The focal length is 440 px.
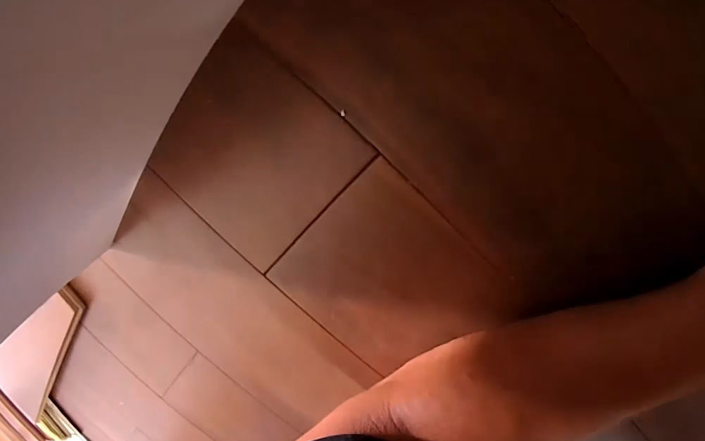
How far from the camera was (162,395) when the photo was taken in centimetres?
41.4

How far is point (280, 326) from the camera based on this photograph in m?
0.314

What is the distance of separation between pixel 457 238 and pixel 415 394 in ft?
0.298

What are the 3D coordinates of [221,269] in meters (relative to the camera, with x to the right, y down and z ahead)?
(-0.095, 0.034, 0.305)

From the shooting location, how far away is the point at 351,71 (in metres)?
0.222

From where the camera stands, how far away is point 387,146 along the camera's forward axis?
23.3cm

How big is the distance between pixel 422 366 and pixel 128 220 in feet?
0.807

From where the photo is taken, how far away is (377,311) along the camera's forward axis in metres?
0.283

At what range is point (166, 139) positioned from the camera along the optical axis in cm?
27.1

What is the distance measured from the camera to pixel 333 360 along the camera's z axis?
12.22 inches

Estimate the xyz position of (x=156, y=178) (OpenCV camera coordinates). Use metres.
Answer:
(-0.139, -0.033, 0.287)

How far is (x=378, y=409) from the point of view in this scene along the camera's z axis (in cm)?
22.3

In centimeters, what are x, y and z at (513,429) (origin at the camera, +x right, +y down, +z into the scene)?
(8.1, 10.5, 19.2)

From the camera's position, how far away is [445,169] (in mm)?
229
